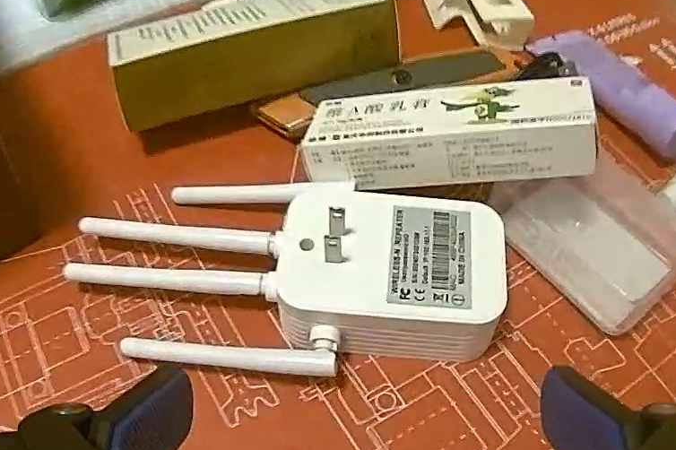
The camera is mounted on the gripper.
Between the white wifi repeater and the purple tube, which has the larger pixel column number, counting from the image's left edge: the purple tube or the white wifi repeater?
the purple tube
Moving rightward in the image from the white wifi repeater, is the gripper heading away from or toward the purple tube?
toward
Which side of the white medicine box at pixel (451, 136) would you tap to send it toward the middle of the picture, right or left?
right
